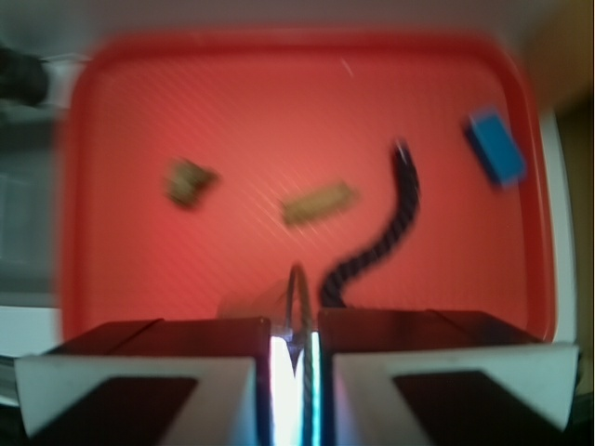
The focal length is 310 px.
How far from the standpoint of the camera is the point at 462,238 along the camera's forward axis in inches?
10.40

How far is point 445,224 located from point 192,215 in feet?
0.716

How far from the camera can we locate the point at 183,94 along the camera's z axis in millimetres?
264

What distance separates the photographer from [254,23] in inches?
10.32

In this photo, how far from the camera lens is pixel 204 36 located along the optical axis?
0.262m

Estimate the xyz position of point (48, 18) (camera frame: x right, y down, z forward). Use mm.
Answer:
(-217, -194, 252)

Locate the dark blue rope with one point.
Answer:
(384, 239)

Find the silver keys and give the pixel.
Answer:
[297, 293]

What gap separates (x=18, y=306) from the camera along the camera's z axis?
24.8cm

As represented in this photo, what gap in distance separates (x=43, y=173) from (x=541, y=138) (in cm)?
44.4

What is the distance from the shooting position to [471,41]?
10.14 inches

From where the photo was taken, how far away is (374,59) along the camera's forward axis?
27.2 cm

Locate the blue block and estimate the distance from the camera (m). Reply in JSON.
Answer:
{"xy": [495, 150], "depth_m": 0.256}

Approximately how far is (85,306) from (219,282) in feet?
0.371

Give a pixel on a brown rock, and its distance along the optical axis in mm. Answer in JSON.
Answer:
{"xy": [188, 181], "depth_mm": 243}

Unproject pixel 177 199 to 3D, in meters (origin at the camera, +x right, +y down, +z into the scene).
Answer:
(-0.085, -0.023, 0.245)

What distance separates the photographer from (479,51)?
0.856 ft

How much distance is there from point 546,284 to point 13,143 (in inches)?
19.31
